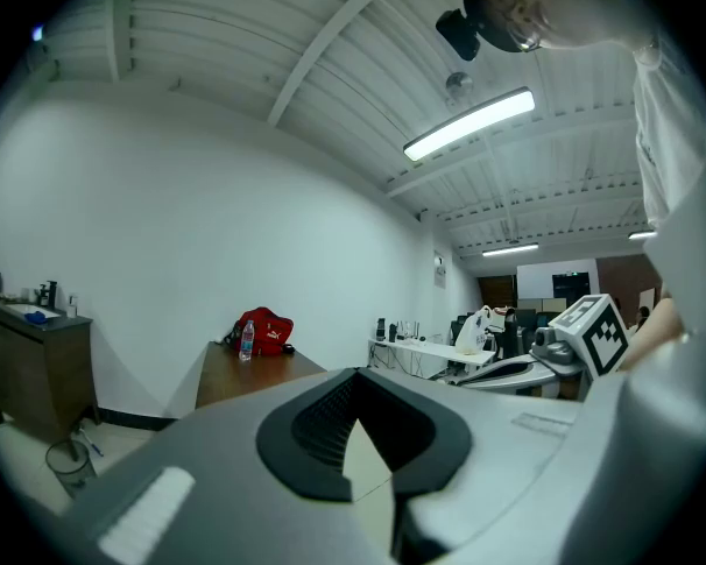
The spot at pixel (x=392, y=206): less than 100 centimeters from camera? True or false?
False
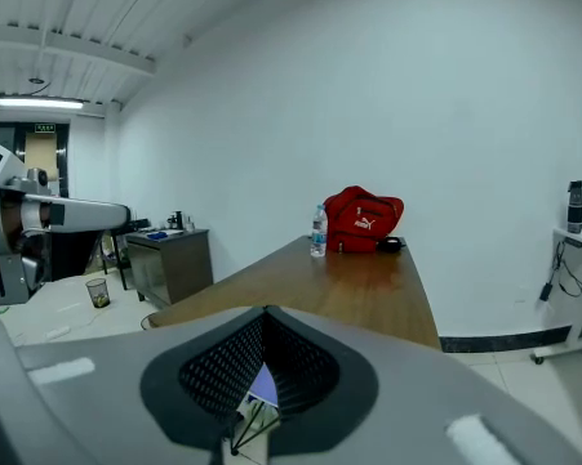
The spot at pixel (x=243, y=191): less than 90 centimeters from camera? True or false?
False
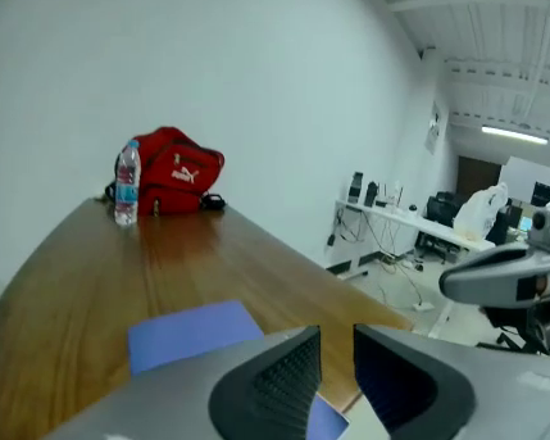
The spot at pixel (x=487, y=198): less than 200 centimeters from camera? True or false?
True
